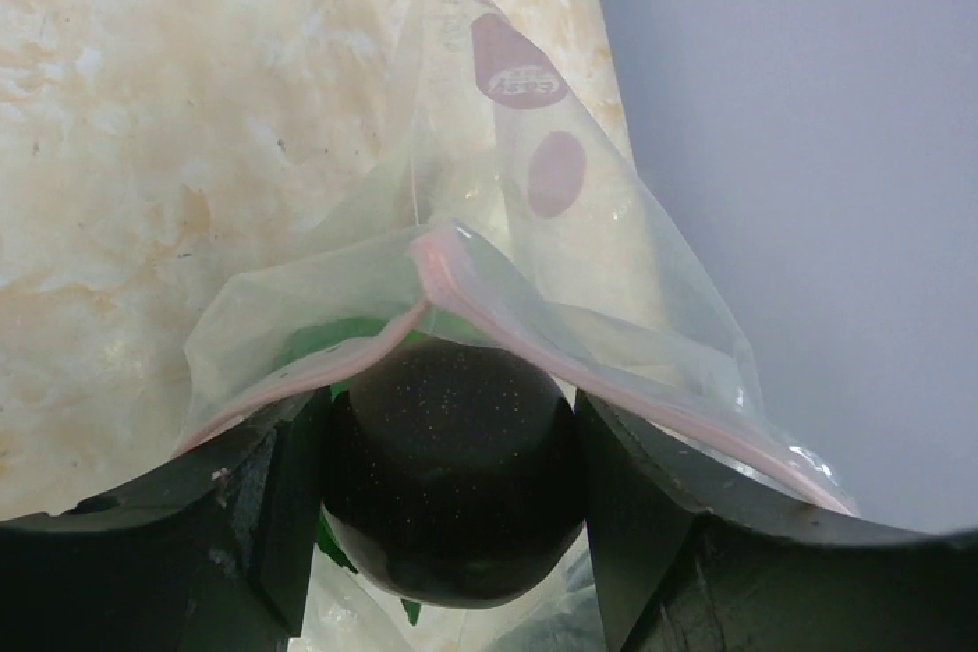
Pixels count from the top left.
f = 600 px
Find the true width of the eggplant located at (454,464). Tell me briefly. 5.4 centimetres, roughly.
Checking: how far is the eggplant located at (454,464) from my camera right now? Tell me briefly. 11.5 centimetres from the camera.
